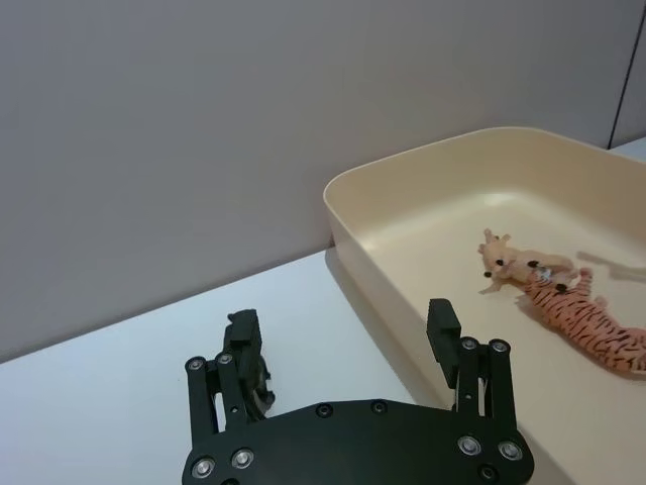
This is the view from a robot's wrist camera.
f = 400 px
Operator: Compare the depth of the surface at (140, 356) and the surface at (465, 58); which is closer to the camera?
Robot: The surface at (140, 356).
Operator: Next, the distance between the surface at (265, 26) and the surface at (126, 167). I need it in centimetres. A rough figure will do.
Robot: About 14cm.
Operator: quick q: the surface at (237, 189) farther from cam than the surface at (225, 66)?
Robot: Yes.
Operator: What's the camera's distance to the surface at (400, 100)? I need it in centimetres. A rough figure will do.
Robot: About 36cm.
